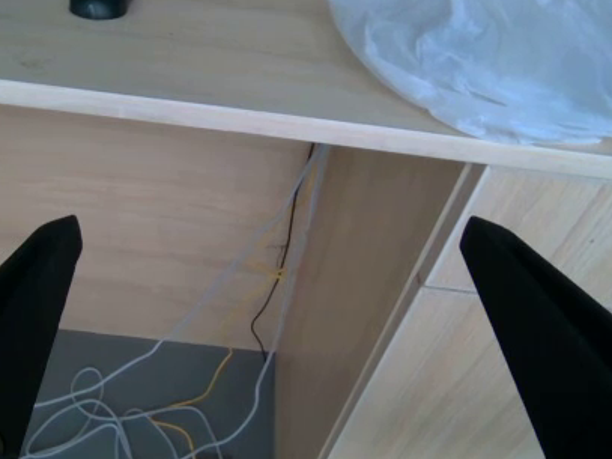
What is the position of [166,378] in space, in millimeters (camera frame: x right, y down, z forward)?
(-368, 397, 1273)

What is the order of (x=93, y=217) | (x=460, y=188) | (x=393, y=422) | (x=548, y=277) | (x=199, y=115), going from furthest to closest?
(x=93, y=217), (x=393, y=422), (x=460, y=188), (x=199, y=115), (x=548, y=277)

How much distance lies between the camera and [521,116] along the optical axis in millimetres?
386

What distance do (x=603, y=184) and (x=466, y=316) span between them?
176 millimetres

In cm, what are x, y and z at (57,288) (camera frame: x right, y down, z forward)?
(-5.7, 1.3, 10.8)

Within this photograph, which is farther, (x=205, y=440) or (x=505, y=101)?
(x=205, y=440)

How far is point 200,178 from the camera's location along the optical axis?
1.013m

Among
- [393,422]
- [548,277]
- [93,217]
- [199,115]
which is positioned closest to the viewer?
[548,277]

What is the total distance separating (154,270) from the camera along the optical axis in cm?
117.3

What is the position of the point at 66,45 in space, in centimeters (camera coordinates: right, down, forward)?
(-18.2, -14.1, 36.7)

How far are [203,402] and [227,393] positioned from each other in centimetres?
6.7

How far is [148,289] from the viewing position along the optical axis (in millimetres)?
1216

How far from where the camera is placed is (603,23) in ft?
1.198

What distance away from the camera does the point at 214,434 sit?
120.1cm

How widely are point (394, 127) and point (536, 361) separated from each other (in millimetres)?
278

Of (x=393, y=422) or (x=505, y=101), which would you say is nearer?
(x=505, y=101)

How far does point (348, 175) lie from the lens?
0.808 metres

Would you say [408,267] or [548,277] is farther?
[408,267]

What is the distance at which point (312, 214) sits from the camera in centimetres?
104.9

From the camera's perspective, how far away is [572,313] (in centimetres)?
10.7

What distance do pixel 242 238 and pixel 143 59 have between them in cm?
76.1

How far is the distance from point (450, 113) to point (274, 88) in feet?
0.427

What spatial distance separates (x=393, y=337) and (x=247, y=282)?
0.686m
